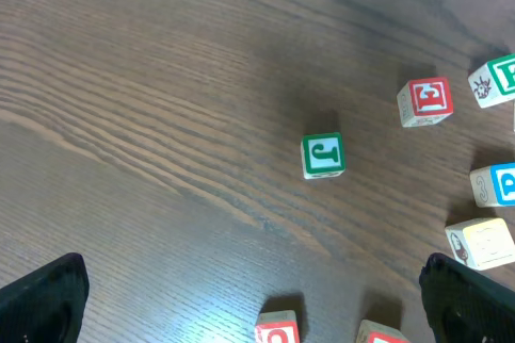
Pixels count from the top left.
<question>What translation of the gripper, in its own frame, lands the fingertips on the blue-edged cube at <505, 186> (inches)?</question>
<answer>Right: 7.3 inches, down: 2.3 inches and forward: 5.5 inches</answer>
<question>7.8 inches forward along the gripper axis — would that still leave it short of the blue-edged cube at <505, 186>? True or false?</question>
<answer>False</answer>
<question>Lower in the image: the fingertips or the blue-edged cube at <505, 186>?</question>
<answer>The fingertips</answer>
